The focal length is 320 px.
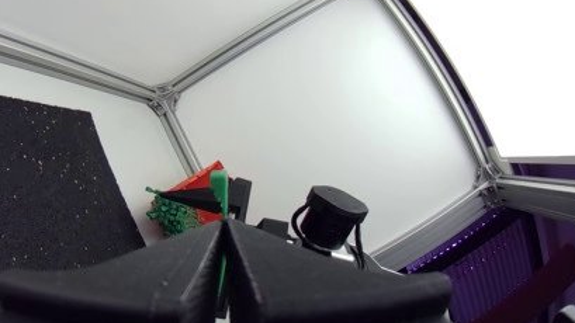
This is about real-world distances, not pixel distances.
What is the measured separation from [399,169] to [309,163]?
0.255m

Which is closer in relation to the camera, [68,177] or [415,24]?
[68,177]

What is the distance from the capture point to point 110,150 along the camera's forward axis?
566mm

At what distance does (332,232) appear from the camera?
0.315m

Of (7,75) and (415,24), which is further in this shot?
(415,24)

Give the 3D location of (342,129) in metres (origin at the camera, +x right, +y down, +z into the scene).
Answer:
(0.152, -0.085, 0.867)

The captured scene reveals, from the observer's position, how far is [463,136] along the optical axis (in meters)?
0.828

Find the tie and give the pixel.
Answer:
(221, 188)

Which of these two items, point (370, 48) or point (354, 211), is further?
point (370, 48)

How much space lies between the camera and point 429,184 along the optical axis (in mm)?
844

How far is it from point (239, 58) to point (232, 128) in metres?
0.209

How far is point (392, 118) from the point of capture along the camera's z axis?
33.51 inches

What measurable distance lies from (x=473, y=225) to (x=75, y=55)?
9.952 feet

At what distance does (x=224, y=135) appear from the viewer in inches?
35.47

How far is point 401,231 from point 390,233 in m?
0.034

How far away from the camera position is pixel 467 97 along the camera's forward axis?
0.802m

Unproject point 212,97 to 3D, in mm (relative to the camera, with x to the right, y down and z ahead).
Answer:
(-216, -188, 903)

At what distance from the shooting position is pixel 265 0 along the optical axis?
2.498ft
